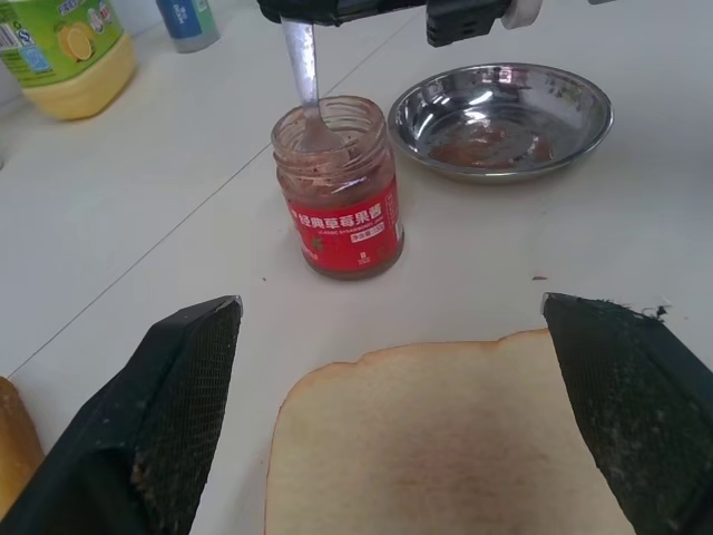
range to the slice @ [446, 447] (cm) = 15.6
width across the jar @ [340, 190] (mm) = 51
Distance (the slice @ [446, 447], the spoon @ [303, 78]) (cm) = 16.7
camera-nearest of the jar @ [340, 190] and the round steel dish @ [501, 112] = jar
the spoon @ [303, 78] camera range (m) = 0.202
